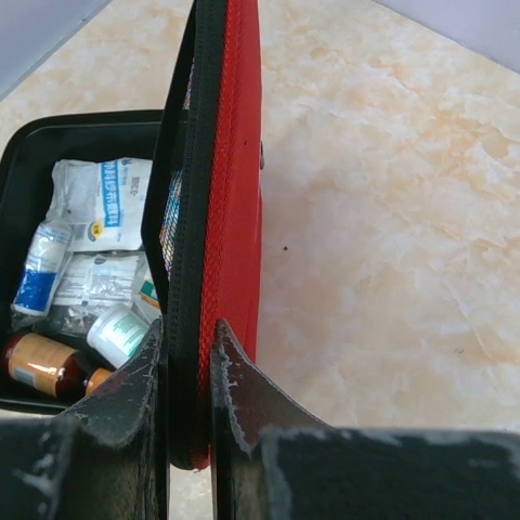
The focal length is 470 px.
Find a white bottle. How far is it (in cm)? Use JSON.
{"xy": [118, 330], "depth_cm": 38.2}
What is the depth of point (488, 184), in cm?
42.3
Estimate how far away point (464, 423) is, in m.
0.36
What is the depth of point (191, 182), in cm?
12.2
